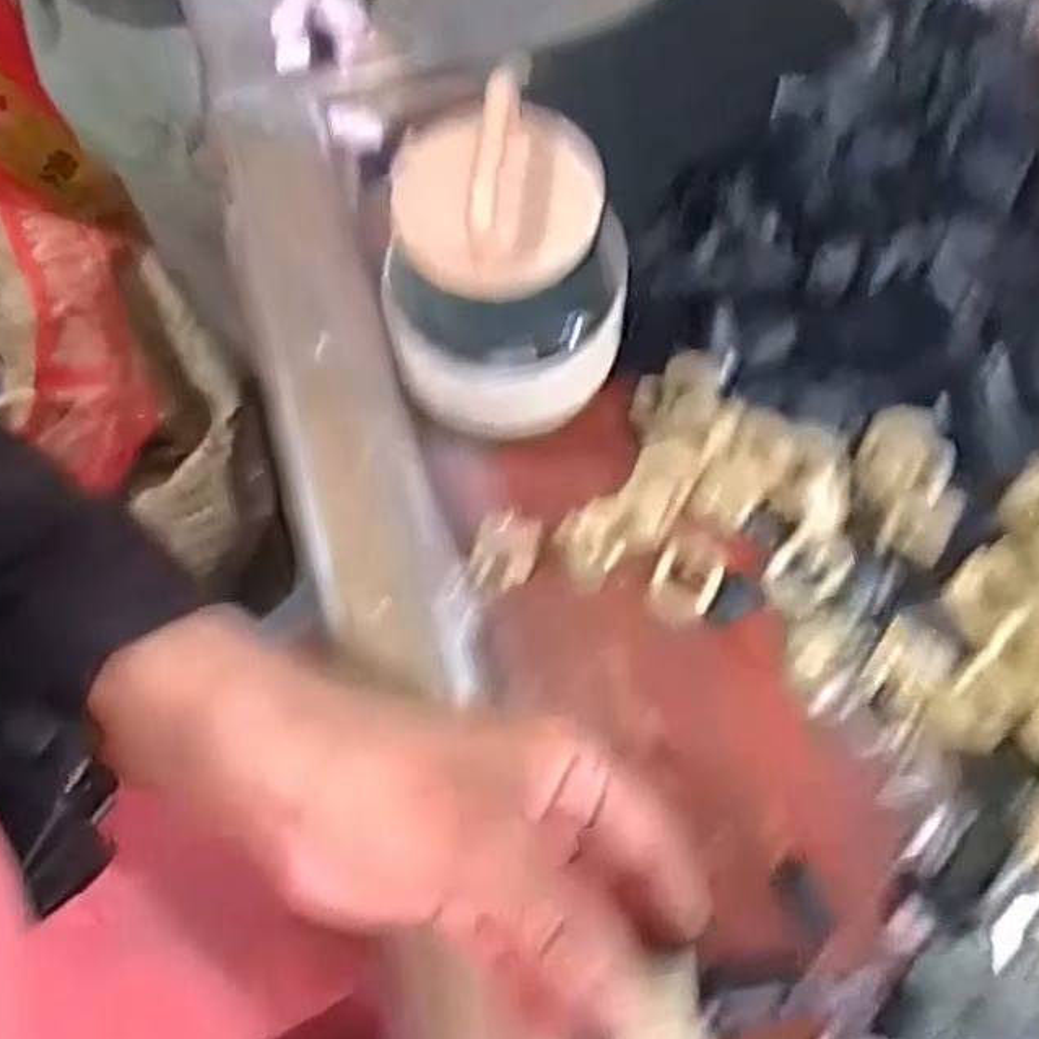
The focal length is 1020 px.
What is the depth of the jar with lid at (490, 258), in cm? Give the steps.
Opposite edges: (504, 73), (504, 443)
Physical span ~ 11.7 cm
Apparent span = 443 - 73 = 370 px
Distance = focal length * physical span / apparent span = 1020 * 11.7 / 370 = 32.3 cm
